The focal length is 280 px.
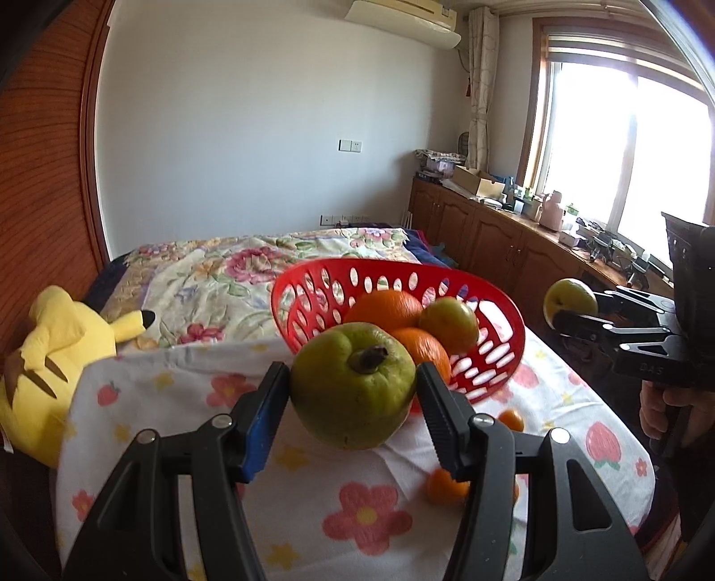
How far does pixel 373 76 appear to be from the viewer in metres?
1.52

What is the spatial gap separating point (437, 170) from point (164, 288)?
1918 mm

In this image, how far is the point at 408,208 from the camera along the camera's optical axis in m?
2.26

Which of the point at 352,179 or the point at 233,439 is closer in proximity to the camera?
the point at 233,439

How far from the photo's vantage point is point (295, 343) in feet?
0.67

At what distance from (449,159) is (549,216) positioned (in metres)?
0.89

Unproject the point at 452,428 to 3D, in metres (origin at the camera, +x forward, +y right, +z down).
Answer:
(0.072, 0.029, 0.040)

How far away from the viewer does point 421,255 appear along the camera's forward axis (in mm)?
1276

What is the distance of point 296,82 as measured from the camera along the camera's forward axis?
1403 millimetres

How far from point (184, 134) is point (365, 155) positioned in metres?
1.33

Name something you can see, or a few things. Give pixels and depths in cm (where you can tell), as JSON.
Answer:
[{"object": "red basket", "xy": [500, 344], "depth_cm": 25.0}, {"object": "yellow plush toy", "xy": [49, 358]}, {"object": "flowered tablecloth", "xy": [358, 527], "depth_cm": 15.4}]

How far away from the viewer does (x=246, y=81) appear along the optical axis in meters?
1.28

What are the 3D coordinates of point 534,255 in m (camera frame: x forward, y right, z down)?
(1.198, 0.930, -0.210)

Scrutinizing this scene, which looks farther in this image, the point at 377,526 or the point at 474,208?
the point at 474,208

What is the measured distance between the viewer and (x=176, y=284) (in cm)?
82.4

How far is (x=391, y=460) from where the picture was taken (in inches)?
8.27

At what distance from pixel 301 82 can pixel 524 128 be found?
156.6cm

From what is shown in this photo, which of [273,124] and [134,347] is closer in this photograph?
[134,347]
